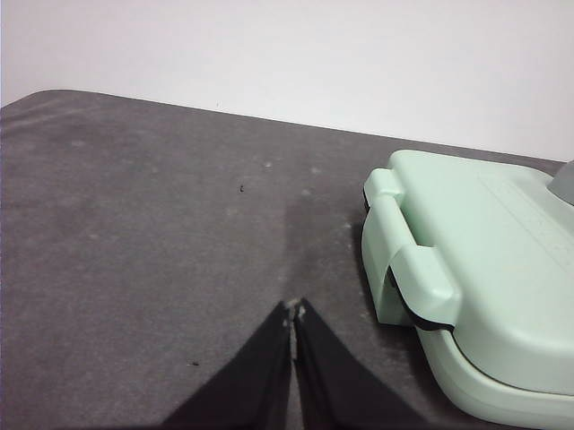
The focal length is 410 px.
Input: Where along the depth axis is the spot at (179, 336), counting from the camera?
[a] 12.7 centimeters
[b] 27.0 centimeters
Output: b
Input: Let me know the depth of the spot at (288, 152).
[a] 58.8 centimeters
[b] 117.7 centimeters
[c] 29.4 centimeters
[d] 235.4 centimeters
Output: a
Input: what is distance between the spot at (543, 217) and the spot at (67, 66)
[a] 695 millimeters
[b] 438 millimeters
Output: a
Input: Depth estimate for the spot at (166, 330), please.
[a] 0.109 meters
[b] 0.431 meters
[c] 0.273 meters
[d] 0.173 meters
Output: c
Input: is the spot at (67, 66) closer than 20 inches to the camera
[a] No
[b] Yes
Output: a
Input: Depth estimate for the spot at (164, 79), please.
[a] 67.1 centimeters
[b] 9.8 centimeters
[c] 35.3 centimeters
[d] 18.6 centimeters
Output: a
